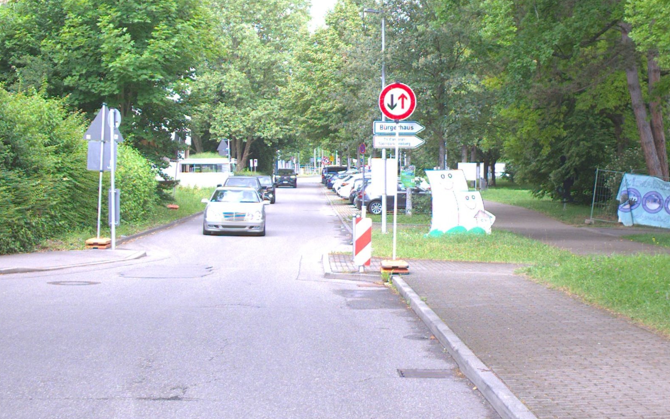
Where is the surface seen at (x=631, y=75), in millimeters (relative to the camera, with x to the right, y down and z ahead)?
(10966, -4915, 53502)

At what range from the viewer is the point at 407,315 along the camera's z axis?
1715 centimetres

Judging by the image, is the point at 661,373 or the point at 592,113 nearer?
the point at 661,373

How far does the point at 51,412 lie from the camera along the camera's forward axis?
32.0 feet

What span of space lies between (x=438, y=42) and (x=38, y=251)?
1471 centimetres

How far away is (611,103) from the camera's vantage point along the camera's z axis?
52.5m

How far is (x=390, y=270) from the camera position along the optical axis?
24473 millimetres

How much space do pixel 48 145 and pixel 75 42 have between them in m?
17.3

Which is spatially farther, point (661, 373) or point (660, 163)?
point (660, 163)

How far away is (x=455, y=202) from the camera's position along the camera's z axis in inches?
1428

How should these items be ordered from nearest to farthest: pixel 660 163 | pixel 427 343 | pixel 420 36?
pixel 427 343 < pixel 420 36 < pixel 660 163

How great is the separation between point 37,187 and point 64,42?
702 inches

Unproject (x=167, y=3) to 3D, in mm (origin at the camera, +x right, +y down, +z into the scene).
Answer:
(-5418, -6602, 46857)

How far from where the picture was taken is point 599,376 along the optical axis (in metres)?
10.8

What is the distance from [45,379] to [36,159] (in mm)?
17262

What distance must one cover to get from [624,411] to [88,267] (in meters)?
17.0

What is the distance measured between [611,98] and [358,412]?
44.4 m

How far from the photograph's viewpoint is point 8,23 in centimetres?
4716

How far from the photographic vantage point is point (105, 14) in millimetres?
44163

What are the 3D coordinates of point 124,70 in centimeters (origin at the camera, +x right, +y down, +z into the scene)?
(-656, -429, 4515)

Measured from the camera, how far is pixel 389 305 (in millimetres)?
18450

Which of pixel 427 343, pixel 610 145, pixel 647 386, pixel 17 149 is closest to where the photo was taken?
pixel 647 386

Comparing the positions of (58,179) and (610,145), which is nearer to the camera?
(58,179)
